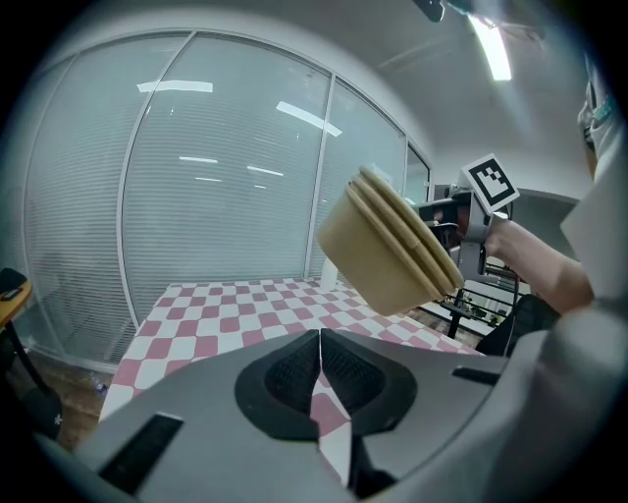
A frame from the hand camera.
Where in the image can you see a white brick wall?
The camera can't see the white brick wall from here.
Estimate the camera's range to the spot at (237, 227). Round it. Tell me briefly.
Roughly 0.74 m from the viewpoint.
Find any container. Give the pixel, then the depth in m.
(388, 252), 0.08 m
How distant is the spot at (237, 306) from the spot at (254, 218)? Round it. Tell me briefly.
Best guess: 0.47 m.
